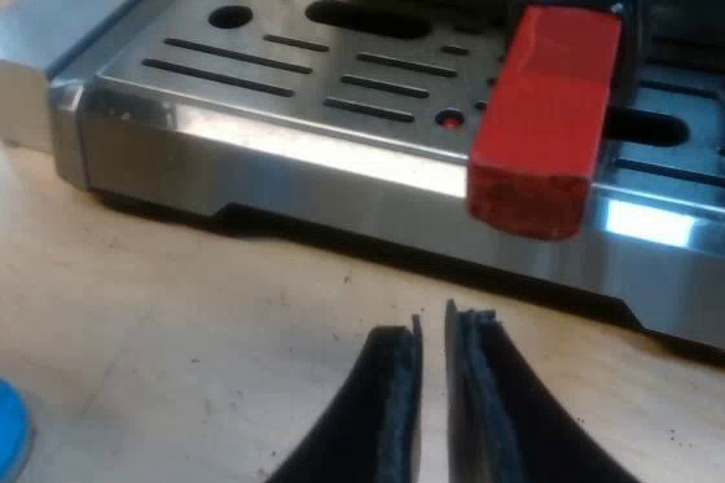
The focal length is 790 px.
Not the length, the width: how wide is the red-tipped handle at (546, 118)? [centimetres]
2 centimetres.

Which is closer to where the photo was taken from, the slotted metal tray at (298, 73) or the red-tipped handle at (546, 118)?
The red-tipped handle.

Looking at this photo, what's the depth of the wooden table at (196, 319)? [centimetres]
30 centimetres.

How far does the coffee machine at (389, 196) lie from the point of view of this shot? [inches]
11 inches.

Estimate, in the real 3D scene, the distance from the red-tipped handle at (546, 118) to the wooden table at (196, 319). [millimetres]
199 millimetres.

